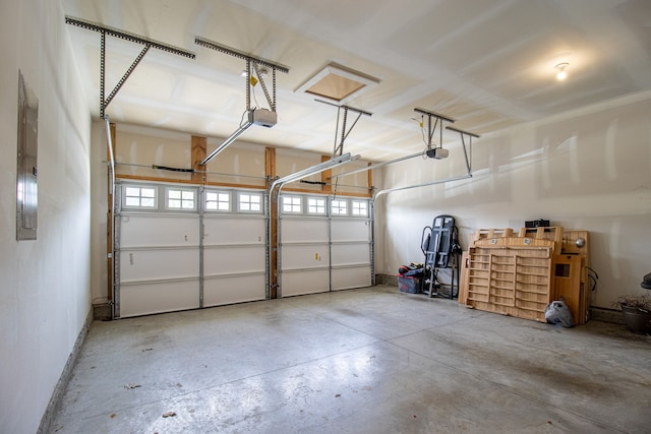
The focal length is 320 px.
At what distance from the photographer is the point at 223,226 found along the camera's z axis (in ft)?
21.0

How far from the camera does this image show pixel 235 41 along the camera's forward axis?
125 inches

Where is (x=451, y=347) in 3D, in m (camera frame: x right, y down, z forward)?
(1.49, 1.54, 3.84)

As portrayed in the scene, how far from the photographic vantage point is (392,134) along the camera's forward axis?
20.3ft

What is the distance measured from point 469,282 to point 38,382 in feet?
19.7

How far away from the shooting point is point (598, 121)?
495 cm

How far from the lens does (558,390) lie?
9.03 ft

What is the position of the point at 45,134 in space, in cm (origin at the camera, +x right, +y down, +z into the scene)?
(-192, -57, 222)

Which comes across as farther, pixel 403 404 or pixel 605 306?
pixel 605 306

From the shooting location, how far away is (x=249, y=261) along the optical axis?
21.8ft

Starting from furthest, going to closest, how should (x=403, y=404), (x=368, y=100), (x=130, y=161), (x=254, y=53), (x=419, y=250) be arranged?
(x=419, y=250), (x=130, y=161), (x=368, y=100), (x=254, y=53), (x=403, y=404)

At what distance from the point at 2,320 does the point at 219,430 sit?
1.51 meters

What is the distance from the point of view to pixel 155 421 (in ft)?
7.85

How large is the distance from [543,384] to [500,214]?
3.84m

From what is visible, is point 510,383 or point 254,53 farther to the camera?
point 254,53

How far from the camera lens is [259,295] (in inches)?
265

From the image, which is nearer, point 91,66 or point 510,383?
point 510,383

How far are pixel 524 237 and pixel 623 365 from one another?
252 centimetres

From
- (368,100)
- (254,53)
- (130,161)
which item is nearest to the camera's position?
(254,53)

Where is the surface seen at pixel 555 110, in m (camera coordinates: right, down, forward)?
(3.61, -1.67, 5.07)

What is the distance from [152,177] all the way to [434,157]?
15.9ft

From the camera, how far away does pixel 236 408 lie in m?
2.55

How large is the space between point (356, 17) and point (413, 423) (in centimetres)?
331
